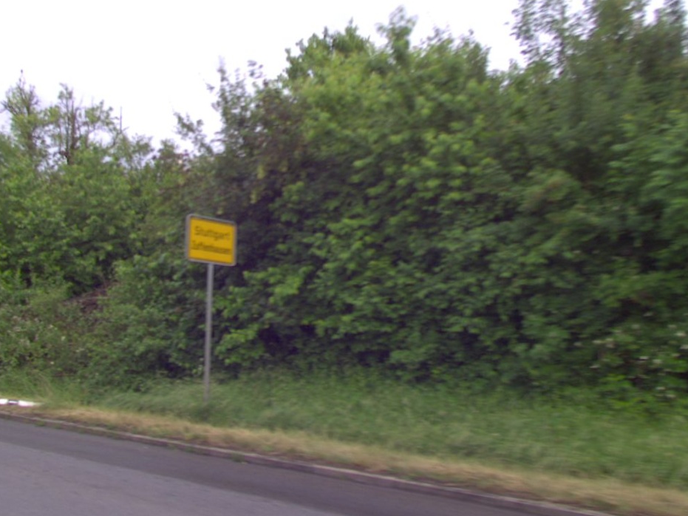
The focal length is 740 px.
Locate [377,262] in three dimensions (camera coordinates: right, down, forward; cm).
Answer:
(54, 9, 1236)

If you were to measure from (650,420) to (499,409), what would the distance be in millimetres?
1790

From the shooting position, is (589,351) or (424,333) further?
(424,333)

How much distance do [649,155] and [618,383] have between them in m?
3.01

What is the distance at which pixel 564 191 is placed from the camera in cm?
1083

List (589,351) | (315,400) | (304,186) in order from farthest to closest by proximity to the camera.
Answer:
(304,186)
(315,400)
(589,351)

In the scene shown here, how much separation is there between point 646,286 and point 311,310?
17.3 feet

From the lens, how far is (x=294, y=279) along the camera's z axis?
12.4 m

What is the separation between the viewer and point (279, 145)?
12868mm

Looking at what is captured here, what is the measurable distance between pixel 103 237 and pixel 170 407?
11.6 m

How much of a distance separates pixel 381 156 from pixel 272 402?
13.8 feet

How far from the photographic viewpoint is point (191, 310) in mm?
14397

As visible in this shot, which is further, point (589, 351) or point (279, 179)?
point (279, 179)

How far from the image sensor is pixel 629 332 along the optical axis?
10.2 metres

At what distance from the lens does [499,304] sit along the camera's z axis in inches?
453

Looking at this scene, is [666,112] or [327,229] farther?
[327,229]

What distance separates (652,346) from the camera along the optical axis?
10.1 metres

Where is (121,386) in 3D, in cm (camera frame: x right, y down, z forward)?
(-405, 226, 1295)

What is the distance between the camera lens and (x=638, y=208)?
33.2 ft

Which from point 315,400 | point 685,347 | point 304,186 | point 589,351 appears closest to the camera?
point 685,347

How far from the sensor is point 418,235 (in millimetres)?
12270

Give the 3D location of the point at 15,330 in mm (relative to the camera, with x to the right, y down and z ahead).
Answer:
(-7141, 1509, 15280)

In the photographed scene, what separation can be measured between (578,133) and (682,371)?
3332 millimetres
